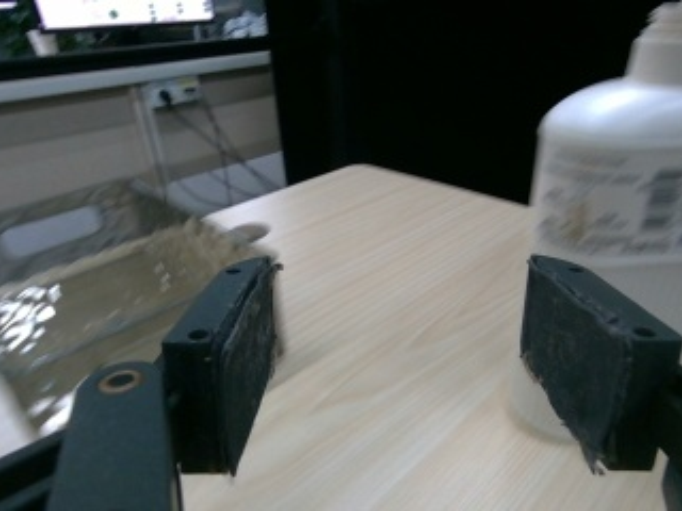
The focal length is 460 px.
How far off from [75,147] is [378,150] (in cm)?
94.8

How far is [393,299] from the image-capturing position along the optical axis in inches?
16.21

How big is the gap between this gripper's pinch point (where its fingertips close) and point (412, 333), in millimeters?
261

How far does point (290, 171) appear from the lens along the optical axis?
157.4 cm

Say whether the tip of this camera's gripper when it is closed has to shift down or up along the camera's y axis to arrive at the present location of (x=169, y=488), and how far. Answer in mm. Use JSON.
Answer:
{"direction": "down", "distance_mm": 17}

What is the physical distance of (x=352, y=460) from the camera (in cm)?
26.1

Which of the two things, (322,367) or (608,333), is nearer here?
(608,333)

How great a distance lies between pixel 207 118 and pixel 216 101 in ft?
0.223

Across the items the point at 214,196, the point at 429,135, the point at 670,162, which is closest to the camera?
the point at 670,162

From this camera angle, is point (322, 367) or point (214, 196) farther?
point (214, 196)

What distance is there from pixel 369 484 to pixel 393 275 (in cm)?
23.0

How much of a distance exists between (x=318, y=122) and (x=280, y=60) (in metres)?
0.217

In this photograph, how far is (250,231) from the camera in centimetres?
56.8

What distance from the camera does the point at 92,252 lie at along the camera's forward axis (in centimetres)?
46.0

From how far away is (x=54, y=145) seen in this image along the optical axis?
1444mm

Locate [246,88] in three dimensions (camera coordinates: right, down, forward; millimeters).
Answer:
(-346, -613, 1712)

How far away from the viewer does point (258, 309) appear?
90 millimetres

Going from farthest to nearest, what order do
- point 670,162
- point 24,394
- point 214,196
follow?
point 214,196
point 24,394
point 670,162

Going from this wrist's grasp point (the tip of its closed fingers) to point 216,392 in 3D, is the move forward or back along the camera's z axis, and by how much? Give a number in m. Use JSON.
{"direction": "back", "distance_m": 0.042}

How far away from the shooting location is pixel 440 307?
15.57 inches

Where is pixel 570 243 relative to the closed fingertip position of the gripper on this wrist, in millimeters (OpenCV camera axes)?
(91, -13, 97)

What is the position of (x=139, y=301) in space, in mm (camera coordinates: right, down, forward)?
(-172, 39, 405)

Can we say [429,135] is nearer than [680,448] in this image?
No

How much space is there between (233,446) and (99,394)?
0.023 metres

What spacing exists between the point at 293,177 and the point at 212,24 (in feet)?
2.501

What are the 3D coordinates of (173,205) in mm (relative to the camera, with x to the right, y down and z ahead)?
(-145, -44, 410)

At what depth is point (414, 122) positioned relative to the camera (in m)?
1.368
